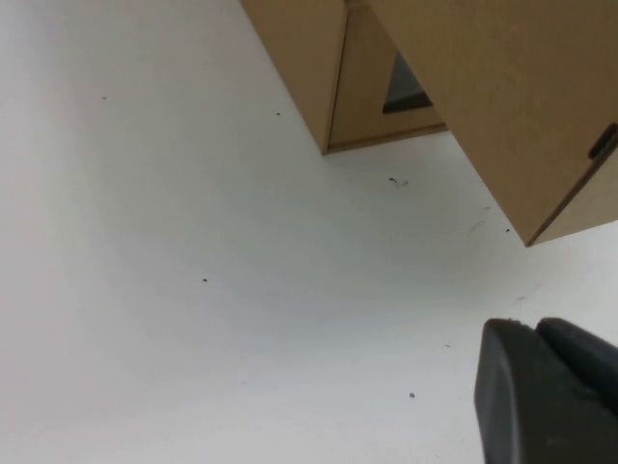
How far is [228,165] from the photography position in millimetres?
494

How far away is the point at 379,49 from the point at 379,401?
0.24 metres

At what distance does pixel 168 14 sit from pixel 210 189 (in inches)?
10.41

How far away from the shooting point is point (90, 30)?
61.1 cm

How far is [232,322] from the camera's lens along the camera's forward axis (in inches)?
15.77

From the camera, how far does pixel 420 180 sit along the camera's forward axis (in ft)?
1.60

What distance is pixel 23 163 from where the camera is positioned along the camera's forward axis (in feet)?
1.60

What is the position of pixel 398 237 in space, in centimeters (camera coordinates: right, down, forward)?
(7.3, -0.2, 45.0)

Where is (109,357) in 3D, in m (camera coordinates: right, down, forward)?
(-0.126, 0.077, 0.384)

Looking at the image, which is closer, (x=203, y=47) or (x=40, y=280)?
(x=40, y=280)

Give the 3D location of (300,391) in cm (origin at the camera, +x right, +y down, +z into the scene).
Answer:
(-0.1, 9.6, 37.0)

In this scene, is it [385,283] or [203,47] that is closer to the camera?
[385,283]

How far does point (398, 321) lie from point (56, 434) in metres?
0.23

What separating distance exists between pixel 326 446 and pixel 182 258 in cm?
17.2

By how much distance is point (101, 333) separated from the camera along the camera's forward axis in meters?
0.39

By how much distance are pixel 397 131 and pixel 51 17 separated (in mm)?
393

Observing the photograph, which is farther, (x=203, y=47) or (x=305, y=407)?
(x=203, y=47)

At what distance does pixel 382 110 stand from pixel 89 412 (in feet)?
1.02

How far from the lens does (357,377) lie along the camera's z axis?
0.38 meters

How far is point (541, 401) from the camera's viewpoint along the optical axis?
0.08m

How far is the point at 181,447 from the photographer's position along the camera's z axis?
1.143 feet
